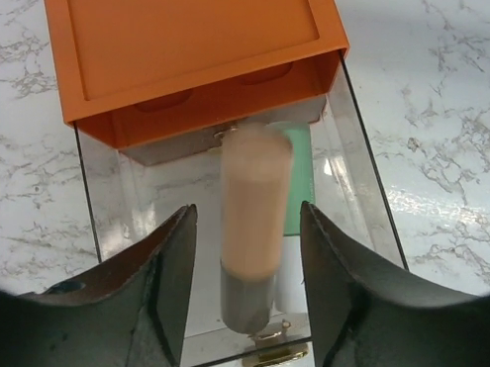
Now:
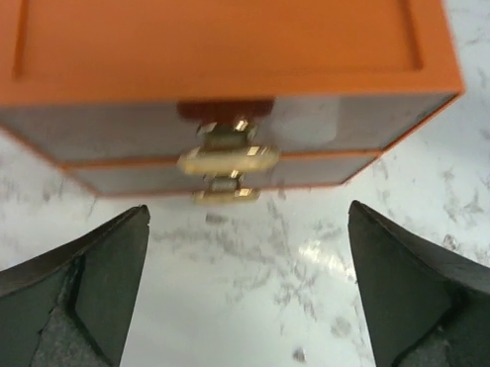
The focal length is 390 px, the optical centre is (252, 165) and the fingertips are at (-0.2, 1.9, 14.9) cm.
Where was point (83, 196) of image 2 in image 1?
[135, 168]
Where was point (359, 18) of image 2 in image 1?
[278, 11]
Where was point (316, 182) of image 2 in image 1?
[303, 122]
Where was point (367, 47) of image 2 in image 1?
[285, 31]
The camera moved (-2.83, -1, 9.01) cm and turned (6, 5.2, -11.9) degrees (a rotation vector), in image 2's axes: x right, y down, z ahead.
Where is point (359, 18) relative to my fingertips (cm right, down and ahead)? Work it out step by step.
Same point in image 1: (278, 11)
Lens distortion: small
Corrected for the turn = (278, 11) rotated by (-6, -5.2, 11.9) degrees = (268, 62)
Shift in x = 268 − 359 = -91 px
Pixels from centre = 268 − 252 = 16 px
Depth = (focal length × move right − pixels from centre × move ahead) / shift = (390 × (-2.83) − 16 × 9.01) / (-91) = (-1103.7 − 144.16) / (-91) = -1247.86 / (-91) = 13.7 cm
Right of the camera = (x − centre x) × depth / focal length = (359 − 252) × 13.7 / 390 = 3.8 cm
Down from the camera = (y − centre y) × depth / focal length = (18 − 165) × 13.7 / 390 = -5.2 cm
Offset = (right, down, depth) − fingertips = (3.8, -5.2, 13.7) − (-0.2, 1.9, 14.9) = (4.0, -7.1, -1.2) cm
Between the fingers? no
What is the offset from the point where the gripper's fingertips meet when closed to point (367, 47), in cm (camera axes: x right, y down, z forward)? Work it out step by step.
Same point in image 1: (285, 31)
Lens distortion: small
Corrected for the turn = (285, 31) rotated by (-6, -5.2, 11.9) degrees = (271, 81)
Shift in x = 271 − 367 = -96 px
Pixels from centre = 271 − 252 = 19 px
Depth = (focal length × move right − pixels from centre × move ahead) / shift = (390 × (-2.83) − 19 × 9.01) / (-96) = (-1103.7 − 171.19) / (-96) = -1274.89 / (-96) = 13.3 cm
Right of the camera = (x − centre x) × depth / focal length = (367 − 252) × 13.3 / 390 = 3.9 cm
Down from the camera = (y − centre y) × depth / focal length = (47 − 165) × 13.3 / 390 = -4.0 cm
Offset = (right, down, depth) − fingertips = (3.9, -4.0, 13.3) − (-0.2, 1.9, 14.9) = (4.1, -5.9, -1.6) cm
Between the fingers? no
